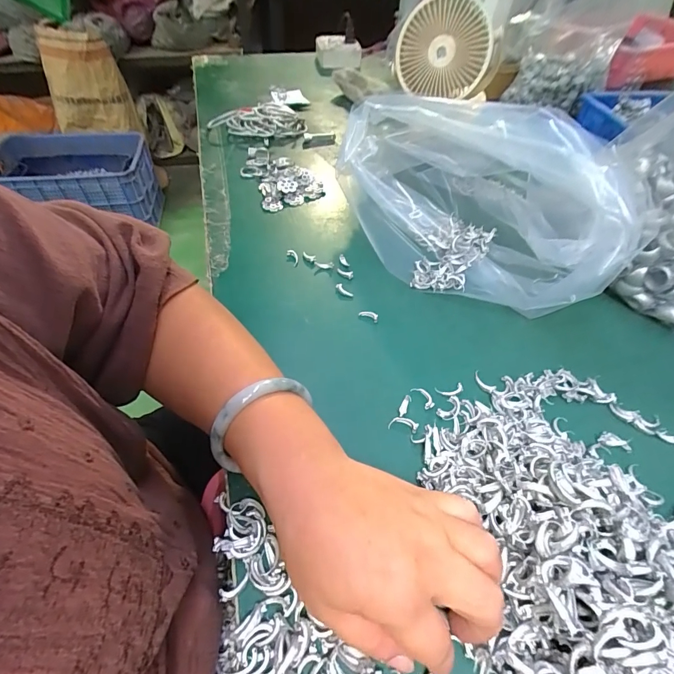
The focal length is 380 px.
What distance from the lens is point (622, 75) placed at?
750 millimetres

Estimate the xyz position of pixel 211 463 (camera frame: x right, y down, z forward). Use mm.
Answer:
(-169, 170, 511)

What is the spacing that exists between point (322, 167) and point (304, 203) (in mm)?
98

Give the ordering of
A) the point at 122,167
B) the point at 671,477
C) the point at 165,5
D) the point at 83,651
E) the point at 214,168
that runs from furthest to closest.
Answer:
the point at 122,167 → the point at 165,5 → the point at 214,168 → the point at 671,477 → the point at 83,651

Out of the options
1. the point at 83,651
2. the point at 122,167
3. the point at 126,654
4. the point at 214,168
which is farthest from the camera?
the point at 122,167

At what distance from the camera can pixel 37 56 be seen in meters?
1.323

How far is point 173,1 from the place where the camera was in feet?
3.925

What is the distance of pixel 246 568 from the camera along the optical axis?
23.4cm

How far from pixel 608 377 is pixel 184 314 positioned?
37.2 cm

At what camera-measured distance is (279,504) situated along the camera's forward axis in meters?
0.192

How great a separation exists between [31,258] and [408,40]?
60.9 cm

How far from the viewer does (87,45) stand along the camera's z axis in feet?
3.797

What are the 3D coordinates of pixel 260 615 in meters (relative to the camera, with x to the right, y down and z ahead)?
(-0.044, 0.158, 0.216)

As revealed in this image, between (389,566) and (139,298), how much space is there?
0.682ft

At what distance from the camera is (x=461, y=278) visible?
41.3 cm

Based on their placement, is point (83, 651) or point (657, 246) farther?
point (657, 246)

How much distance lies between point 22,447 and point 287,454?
0.114 m

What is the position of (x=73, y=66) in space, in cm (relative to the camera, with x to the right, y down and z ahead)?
(-84.7, -86.9, 122.3)

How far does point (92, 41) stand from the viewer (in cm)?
114.2

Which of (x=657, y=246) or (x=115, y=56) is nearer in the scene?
(x=657, y=246)

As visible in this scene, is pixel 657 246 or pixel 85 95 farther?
pixel 85 95

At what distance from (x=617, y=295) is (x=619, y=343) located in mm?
60

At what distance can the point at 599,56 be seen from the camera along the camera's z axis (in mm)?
632
